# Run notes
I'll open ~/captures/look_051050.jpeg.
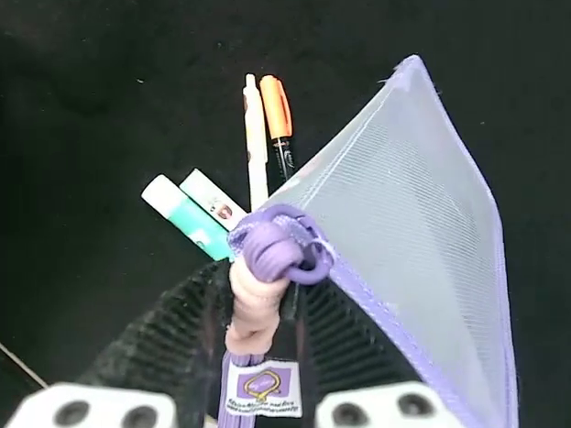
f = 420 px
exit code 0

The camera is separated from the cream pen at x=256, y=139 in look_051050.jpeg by 27.8 centimeters.
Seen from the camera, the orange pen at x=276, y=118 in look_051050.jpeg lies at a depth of 28.2 centimeters.
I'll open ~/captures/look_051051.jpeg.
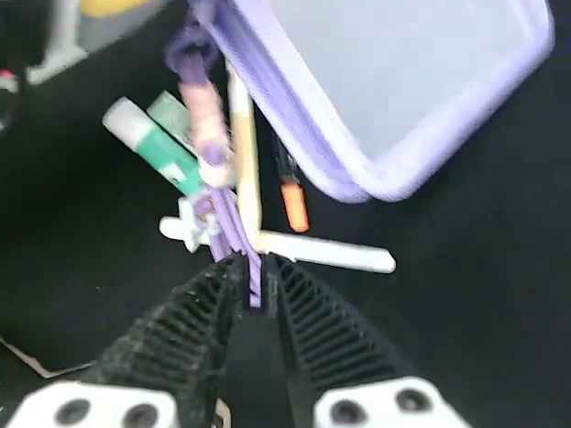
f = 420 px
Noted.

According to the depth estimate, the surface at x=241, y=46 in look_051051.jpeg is 16.5 centimeters from the camera.
